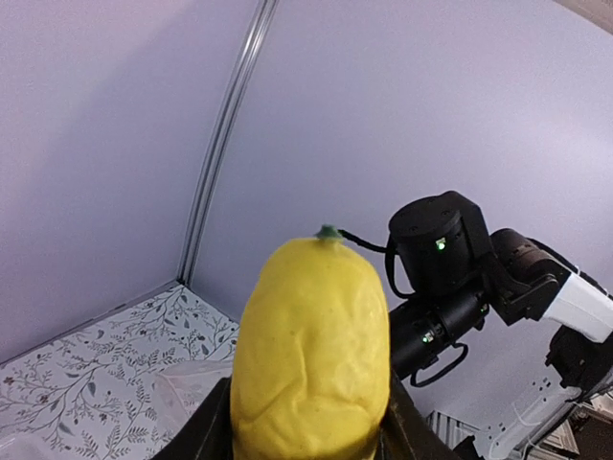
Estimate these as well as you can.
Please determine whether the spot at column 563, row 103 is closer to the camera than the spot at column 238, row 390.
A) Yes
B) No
B
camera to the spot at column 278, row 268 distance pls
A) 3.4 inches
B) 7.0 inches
A
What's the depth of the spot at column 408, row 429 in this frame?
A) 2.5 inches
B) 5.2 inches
A
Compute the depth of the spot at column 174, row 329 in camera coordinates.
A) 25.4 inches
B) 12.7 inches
A
